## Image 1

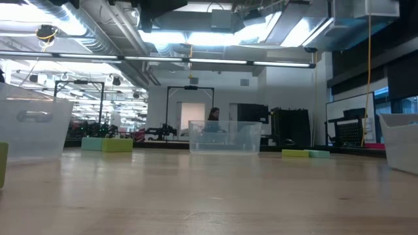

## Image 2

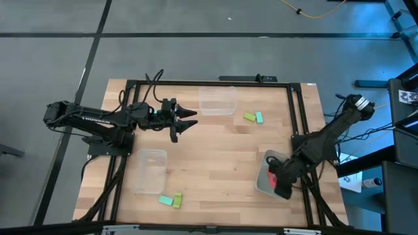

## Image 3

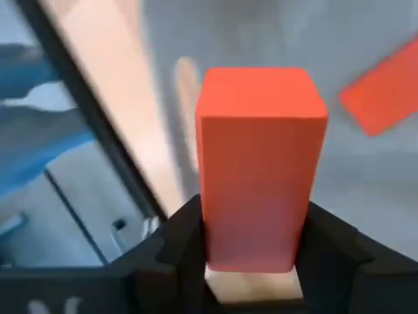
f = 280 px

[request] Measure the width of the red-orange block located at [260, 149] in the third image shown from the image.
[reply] Roughly 1.2 inches.
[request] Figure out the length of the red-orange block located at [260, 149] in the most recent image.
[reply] Roughly 2.6 inches.
